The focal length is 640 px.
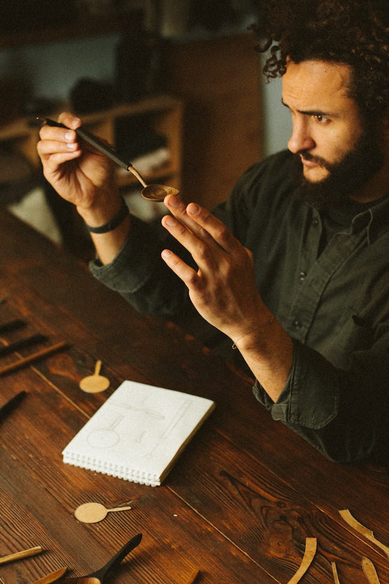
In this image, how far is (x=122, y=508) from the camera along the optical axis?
104 cm

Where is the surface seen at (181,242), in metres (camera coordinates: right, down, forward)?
(-0.02, -0.08, 0.97)

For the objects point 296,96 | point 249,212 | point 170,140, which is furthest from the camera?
point 170,140

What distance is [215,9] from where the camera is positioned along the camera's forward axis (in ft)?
10.6

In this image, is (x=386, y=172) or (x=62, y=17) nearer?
(x=386, y=172)

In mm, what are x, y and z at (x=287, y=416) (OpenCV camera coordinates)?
(158, 213, 1101)

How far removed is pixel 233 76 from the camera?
3778 mm

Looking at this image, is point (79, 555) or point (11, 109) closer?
point (79, 555)

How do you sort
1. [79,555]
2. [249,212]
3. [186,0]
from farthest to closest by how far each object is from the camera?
[186,0]
[249,212]
[79,555]

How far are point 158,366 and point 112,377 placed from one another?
99 mm

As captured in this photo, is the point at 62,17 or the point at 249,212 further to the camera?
the point at 62,17

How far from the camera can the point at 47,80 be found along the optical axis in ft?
11.6

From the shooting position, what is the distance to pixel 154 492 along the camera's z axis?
1.07 m

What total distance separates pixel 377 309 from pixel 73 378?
0.66m

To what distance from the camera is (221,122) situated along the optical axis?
387 centimetres

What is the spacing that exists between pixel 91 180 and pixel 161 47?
2658 millimetres

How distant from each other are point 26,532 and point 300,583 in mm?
416

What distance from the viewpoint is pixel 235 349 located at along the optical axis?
1.66m

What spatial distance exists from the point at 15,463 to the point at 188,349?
17.6 inches

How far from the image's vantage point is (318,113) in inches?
55.7

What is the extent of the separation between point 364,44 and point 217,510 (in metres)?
1.02

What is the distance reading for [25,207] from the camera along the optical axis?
9.10 ft

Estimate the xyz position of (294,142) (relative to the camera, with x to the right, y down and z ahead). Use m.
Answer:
(0.23, -0.34, 1.45)
